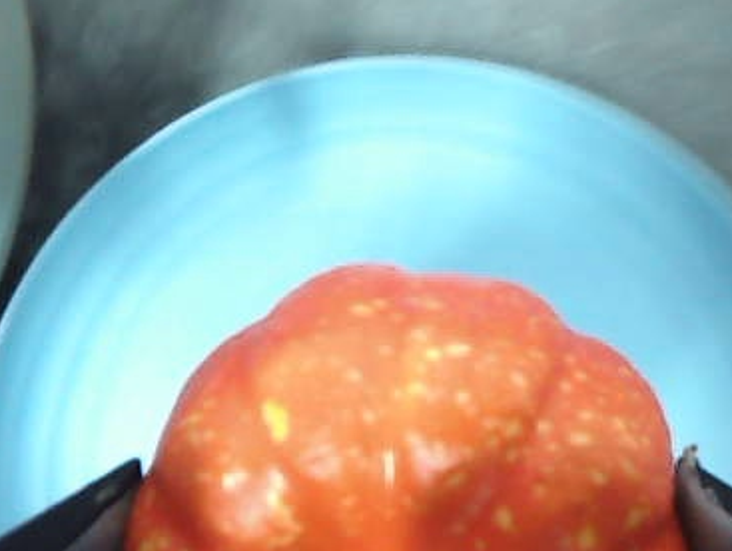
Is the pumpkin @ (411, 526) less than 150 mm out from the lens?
Yes

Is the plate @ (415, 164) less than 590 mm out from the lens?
Yes

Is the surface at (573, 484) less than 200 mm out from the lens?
Yes

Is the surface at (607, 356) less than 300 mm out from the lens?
Yes

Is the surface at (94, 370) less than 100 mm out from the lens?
No

